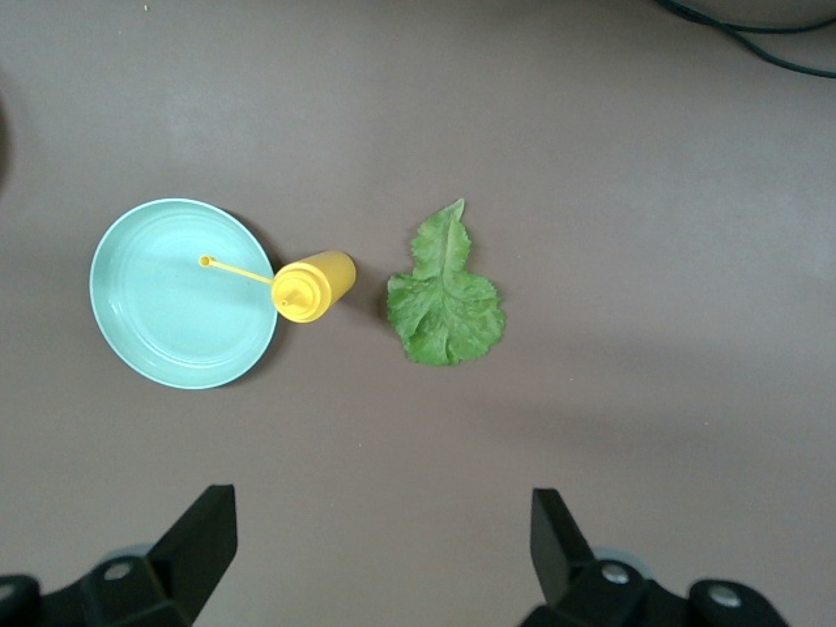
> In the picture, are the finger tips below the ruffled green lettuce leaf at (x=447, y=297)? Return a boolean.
true
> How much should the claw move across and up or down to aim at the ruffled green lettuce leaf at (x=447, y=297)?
right by 1.6 inches, up by 1.5 inches
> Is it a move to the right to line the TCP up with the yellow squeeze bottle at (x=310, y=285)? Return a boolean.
false
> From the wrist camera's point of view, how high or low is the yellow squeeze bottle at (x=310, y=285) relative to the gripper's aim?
up by 2.2 inches
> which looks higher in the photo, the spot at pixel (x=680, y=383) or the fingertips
the spot at pixel (x=680, y=383)
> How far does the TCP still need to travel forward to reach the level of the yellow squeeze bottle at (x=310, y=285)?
approximately 9.0 inches
